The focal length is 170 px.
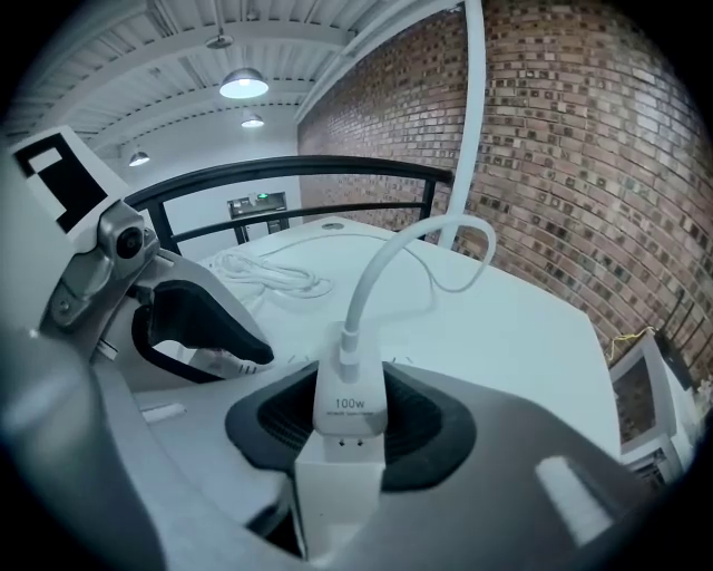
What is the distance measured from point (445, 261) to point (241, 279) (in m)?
0.392

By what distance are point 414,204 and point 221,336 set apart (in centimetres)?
107.2

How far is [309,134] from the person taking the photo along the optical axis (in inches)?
118.64

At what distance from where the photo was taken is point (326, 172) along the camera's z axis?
24.78 inches

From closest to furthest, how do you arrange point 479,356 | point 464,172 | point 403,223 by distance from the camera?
point 479,356, point 464,172, point 403,223

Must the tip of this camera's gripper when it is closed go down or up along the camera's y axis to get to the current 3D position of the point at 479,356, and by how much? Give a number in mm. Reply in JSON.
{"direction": "down", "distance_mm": 35}

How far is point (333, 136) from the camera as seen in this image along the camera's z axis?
6.939 ft

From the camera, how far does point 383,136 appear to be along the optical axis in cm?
129.7

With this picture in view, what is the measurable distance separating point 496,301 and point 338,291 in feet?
0.862

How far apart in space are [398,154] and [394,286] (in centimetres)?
149.4

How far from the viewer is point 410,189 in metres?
1.256

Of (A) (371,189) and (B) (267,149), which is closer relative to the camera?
(A) (371,189)

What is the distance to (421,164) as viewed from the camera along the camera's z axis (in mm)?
1079

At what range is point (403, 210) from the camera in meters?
1.397

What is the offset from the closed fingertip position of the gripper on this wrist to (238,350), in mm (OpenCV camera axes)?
(-84, 3, 4)

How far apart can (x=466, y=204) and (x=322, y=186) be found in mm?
2849

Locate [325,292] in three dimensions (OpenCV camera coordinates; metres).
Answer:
(-0.043, 0.019, 0.244)

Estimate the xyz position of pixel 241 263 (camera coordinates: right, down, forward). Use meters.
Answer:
(-0.200, -0.028, 0.262)

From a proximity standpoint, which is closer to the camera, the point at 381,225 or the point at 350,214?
the point at 381,225

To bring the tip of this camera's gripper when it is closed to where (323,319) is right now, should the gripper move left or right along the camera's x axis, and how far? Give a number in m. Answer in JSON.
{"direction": "left", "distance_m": 0.032}

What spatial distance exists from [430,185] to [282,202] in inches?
198.71

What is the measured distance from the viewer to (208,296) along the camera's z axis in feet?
0.321

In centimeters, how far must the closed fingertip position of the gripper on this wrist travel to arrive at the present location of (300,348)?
8.4

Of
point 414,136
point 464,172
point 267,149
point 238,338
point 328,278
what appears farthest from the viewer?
point 267,149

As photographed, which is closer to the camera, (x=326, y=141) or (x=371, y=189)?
(x=371, y=189)

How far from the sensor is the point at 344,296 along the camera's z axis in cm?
24.1

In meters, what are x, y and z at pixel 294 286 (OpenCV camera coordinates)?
(-0.091, 0.009, 0.245)
